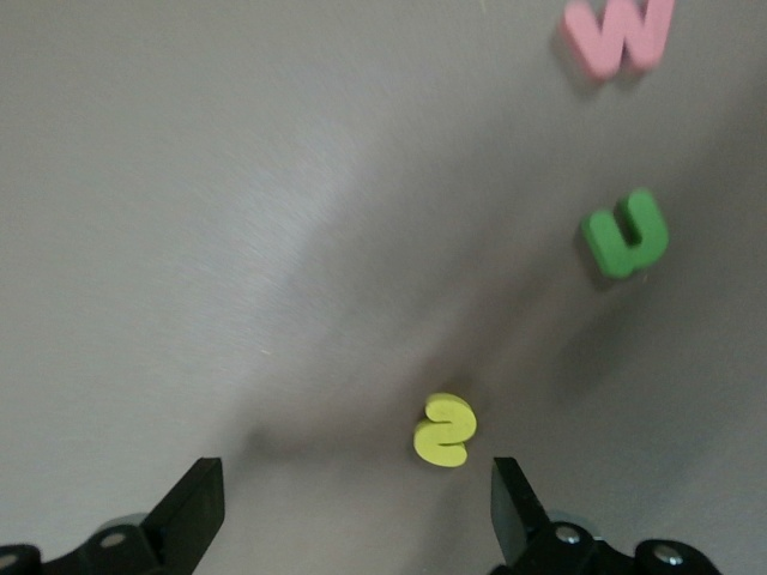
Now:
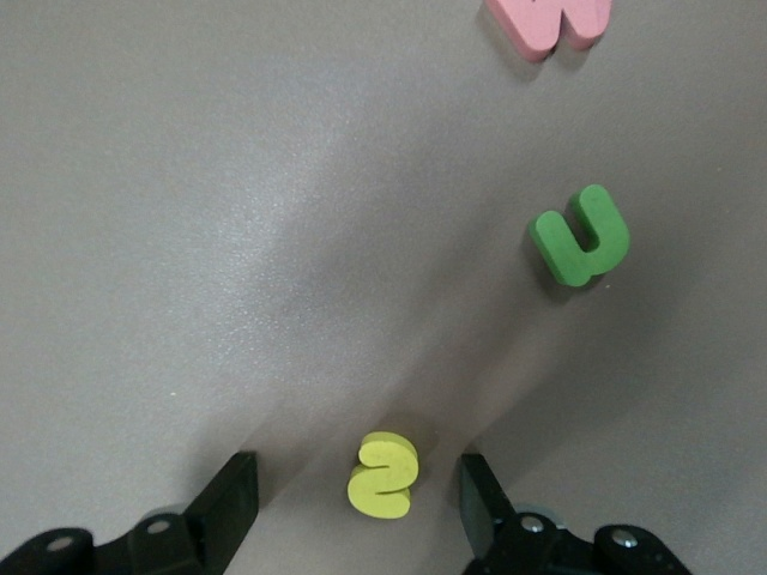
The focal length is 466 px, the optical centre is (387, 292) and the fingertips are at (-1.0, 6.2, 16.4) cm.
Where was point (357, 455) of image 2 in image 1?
[424, 410]
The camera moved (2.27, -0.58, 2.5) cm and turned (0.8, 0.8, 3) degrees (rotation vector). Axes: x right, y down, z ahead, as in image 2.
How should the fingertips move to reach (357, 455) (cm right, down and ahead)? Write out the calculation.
In image 1: (424, 410)
Lens distortion: small
With the camera's turn undone = (424, 410) rotated by (-0.8, -0.8, -3) degrees = (424, 415)
Disparity in x = 424 − 357 = 67 px
Pixels from centre = 424 − 387 = 37 px
Depth = (focal length × move right − pixels from centre × move ahead) / disparity = (466 × 2.27 − 37 × 2.5) / 67 = (1057.82 − 92.5) / 67 = 965.32 / 67 = 14.4 cm
Right of the camera = (x − centre x) × depth / focal length = (357 − 387) × 14.4 / 466 = -0.9 cm
Down from the camera = (y − centre y) × depth / focal length = (455 − 292) × 14.4 / 466 = 5.0 cm
From the fingertips = (right, down, depth) − fingertips = (-0.9, 5.0, 14.4) − (-1.0, 6.2, 16.4) = (0.1, -1.2, -2.0) cm
Between the fingers? maybe
